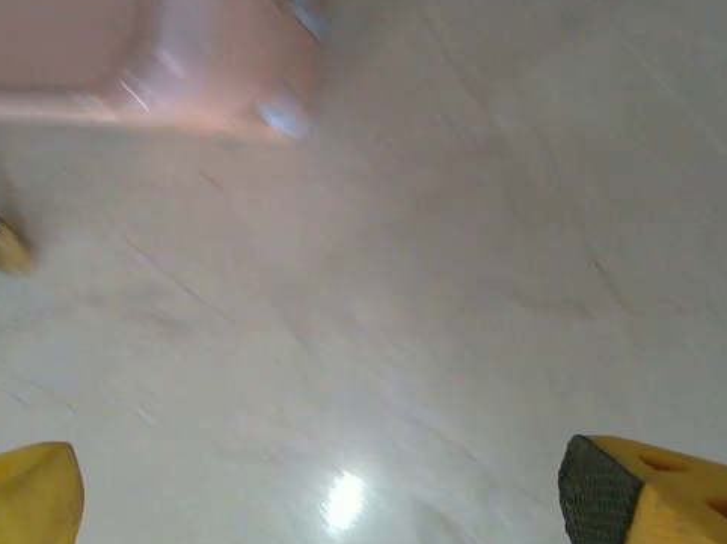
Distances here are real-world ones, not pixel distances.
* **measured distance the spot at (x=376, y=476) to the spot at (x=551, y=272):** 3 in
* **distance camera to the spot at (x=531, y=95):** 7 in
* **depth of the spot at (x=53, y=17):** 5 in
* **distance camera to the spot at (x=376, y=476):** 8 in
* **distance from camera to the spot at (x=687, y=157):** 7 in
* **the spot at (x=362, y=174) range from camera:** 8 in
